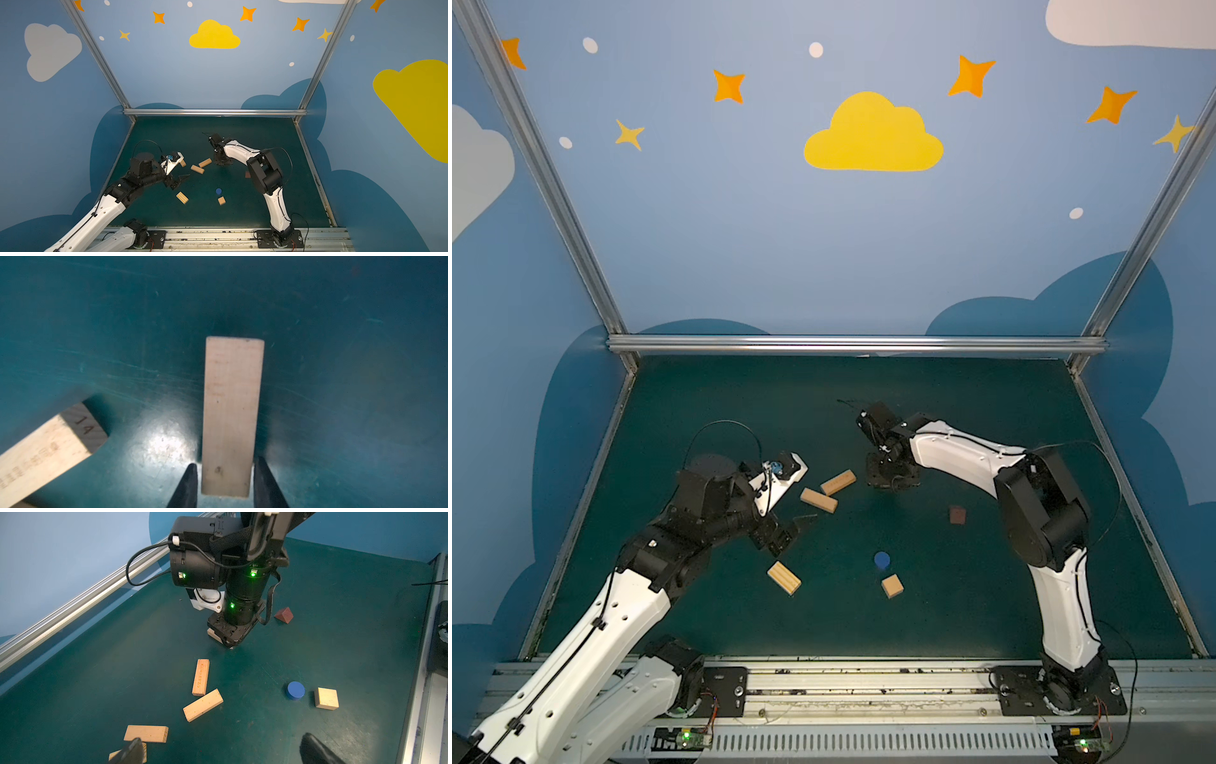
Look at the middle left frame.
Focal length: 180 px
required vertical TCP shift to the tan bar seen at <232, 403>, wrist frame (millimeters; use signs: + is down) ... -40
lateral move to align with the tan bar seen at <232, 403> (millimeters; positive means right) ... 8
